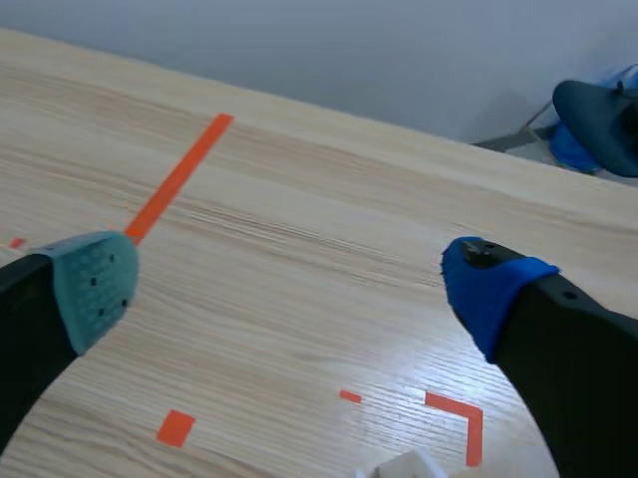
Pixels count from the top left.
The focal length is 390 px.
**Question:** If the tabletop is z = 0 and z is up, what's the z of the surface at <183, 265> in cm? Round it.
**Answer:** 0 cm.

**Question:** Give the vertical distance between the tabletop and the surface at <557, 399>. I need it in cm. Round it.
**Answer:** 22 cm.

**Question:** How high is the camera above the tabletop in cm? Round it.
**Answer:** 29 cm.

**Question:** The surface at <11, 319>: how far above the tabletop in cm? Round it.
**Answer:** 21 cm.

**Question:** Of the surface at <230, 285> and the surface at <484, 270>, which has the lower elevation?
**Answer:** The surface at <230, 285>.

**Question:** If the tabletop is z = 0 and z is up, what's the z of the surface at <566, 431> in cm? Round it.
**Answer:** 21 cm.

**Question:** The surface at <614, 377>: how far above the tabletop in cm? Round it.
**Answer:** 23 cm.

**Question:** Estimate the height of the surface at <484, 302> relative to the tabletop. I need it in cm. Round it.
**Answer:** 21 cm.

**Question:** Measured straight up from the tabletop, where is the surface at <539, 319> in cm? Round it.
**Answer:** 22 cm.

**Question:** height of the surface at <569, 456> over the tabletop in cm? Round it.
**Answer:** 21 cm.

